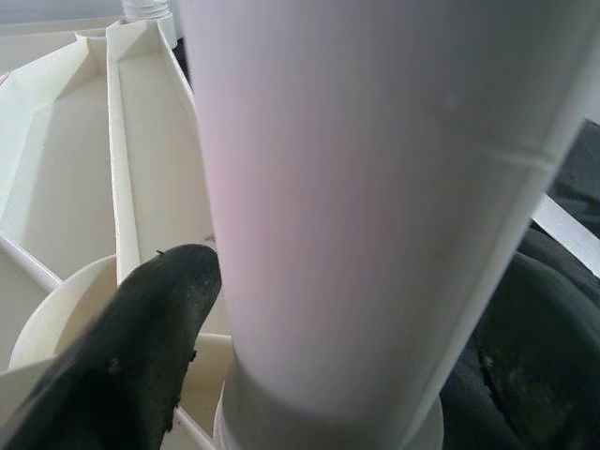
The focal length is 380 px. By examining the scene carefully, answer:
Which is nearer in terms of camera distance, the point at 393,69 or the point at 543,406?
the point at 393,69

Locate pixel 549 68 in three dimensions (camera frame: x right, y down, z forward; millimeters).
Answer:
(28, -17, 43)

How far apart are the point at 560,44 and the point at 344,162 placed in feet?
0.088

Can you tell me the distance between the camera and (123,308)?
0.063 meters

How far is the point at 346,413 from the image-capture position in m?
0.061

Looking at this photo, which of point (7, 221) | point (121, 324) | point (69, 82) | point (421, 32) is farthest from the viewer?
point (69, 82)

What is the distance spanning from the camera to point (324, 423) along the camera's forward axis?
6.2 centimetres

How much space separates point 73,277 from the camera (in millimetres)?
135

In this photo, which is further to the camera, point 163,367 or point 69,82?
point 69,82

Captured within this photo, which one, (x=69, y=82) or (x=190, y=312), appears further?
(x=69, y=82)

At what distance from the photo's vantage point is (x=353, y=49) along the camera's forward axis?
41mm

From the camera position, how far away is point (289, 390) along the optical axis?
62 mm

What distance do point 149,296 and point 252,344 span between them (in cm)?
2.0

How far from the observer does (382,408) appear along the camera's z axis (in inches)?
2.44

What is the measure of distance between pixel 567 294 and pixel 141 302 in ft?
0.240

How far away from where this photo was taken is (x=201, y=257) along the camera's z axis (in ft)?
0.279

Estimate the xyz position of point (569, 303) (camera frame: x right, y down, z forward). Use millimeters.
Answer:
(45, 14, 64)

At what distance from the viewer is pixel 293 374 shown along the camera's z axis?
6.0cm

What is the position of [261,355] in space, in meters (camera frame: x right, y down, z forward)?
(-0.007, 0.023, 0.063)

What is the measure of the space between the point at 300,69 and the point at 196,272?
5.1 centimetres

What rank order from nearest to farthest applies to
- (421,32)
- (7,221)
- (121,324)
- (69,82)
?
(421,32) < (121,324) < (7,221) < (69,82)
